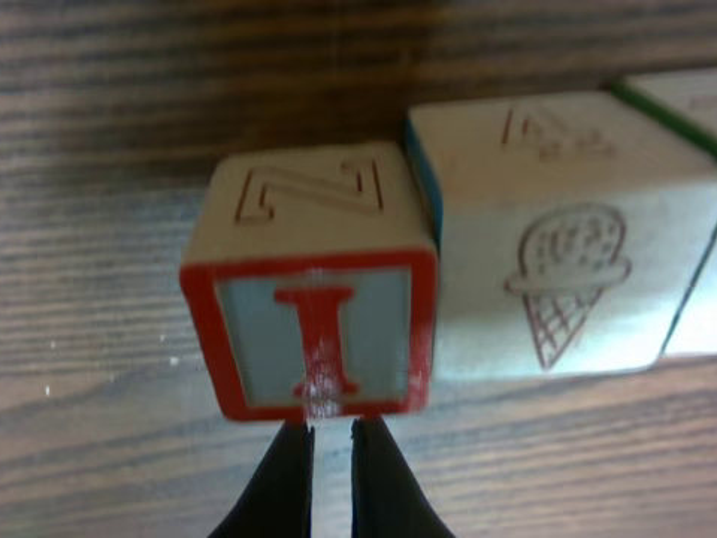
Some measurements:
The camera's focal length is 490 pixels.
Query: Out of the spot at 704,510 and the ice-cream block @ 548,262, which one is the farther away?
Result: The spot at 704,510
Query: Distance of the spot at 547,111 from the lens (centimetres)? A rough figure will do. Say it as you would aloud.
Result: Seven centimetres
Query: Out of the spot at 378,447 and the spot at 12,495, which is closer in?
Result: The spot at 378,447
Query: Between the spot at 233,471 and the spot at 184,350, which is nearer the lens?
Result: The spot at 184,350
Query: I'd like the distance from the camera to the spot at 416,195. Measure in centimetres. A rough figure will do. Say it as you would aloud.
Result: Six centimetres
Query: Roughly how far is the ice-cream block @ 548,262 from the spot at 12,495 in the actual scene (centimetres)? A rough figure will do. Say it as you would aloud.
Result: Sixteen centimetres
